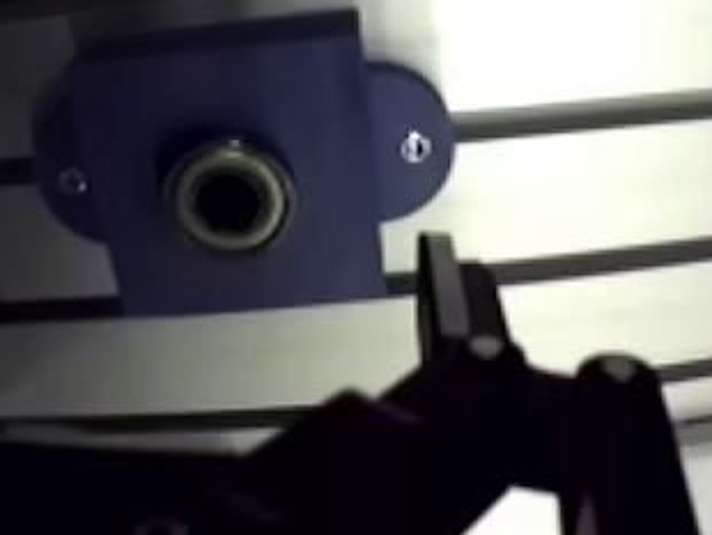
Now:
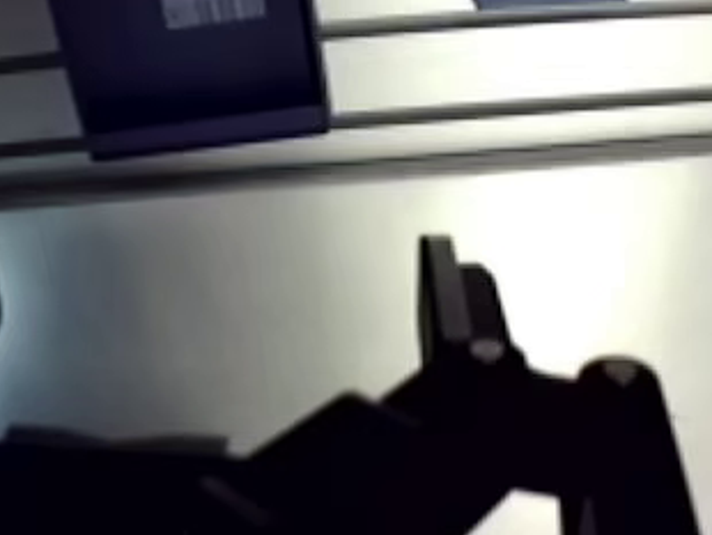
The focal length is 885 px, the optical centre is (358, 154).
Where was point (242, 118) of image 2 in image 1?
out of view
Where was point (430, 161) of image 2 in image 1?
hidden
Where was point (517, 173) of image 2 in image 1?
hidden
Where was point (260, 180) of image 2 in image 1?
out of view
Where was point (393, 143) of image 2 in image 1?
hidden
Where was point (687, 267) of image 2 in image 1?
out of view
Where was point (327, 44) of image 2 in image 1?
out of view
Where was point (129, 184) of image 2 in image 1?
out of view
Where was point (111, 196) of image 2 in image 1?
out of view
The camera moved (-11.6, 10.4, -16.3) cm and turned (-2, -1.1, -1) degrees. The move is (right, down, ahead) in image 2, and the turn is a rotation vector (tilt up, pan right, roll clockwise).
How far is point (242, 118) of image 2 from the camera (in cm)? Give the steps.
Same point in image 1: out of view, so can't triangulate
Depth ≈ 43.1 cm
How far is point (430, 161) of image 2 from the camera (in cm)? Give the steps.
Same point in image 1: hidden, so can't triangulate
Depth ≈ 46.8 cm
